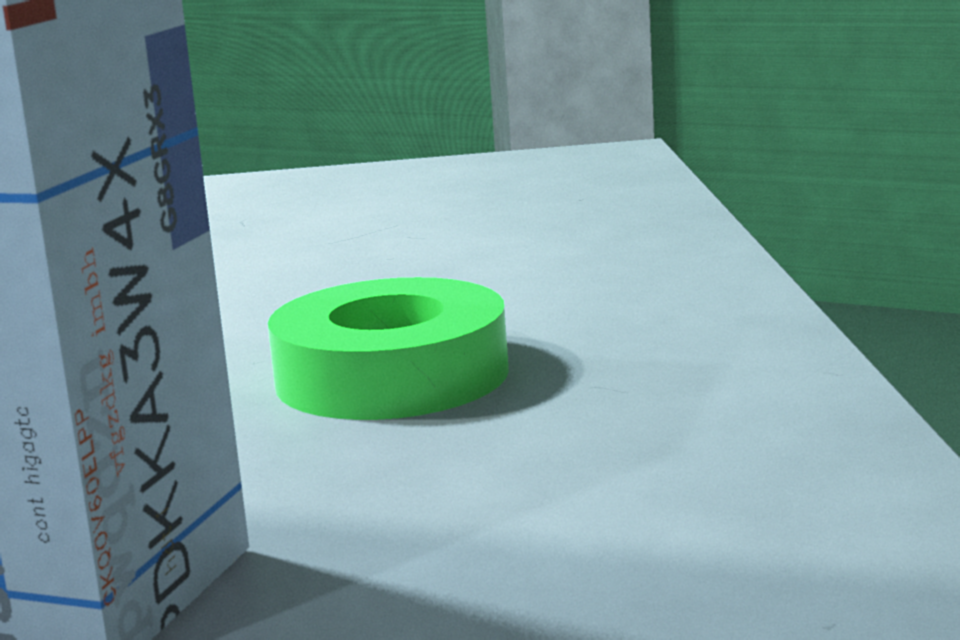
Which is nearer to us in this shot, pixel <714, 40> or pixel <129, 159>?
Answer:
Closer: pixel <129, 159>
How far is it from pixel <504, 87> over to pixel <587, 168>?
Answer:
Roughly 218.8 cm.
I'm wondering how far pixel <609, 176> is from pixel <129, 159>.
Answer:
Roughly 38.4 cm.
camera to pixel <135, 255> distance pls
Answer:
30.0 cm from the camera.
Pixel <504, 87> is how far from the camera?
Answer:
Maybe 283.8 cm.
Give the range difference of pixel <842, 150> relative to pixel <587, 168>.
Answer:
About 219.2 cm further away.
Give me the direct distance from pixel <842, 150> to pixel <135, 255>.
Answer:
Approximately 268.3 cm.
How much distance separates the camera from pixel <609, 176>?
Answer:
66.1 cm from the camera.
